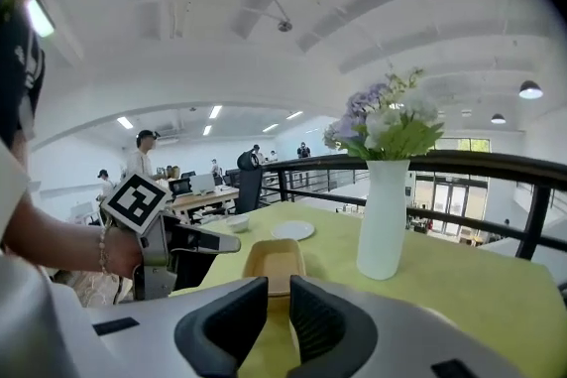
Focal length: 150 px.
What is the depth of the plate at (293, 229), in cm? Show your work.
True span ≈ 14.8 cm
Opposite edges: (273, 230), (314, 230)
Apparent span = 314 − 273 = 41 px
Depth = focal length × true span ÷ apparent span = 150 × 14.8 ÷ 41 = 54.1 cm
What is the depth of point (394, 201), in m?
0.223
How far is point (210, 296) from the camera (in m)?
0.069
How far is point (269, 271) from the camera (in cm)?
32.6
